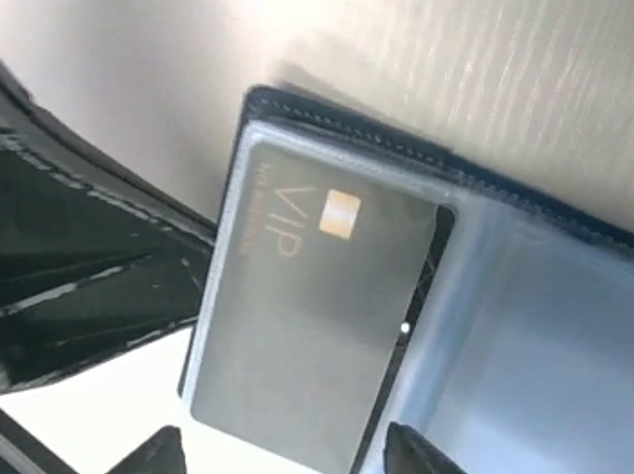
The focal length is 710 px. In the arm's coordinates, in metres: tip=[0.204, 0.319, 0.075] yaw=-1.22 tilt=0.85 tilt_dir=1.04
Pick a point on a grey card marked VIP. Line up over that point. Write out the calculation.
Grey card marked VIP: at (318, 302)
Spot straight below the gripper: (384, 369)
Error right in the picture ≈ -0.018 m
Error up in the picture ≈ 0.017 m
Picture right, in the arm's axes = (cos(yaw), sin(yaw)) = (cos(-1.22), sin(-1.22)) = (0.344, -0.939)
Picture up, in the arm's axes = (-sin(yaw), cos(yaw)) = (0.939, 0.344)
Move = error right * picture right + error up * picture up = -0.018 * (0.344, -0.939) + 0.017 * (0.939, 0.344) = (0.010, 0.023) m
Goal = tip + move = (0.204, 0.319) + (0.010, 0.023) = (0.214, 0.342) m
Length of the move = sqrt(0.010^2 + 0.023^2) = 0.025 m
Already lined up (within 0.02 m)? 0.025 >= 0.02, so no
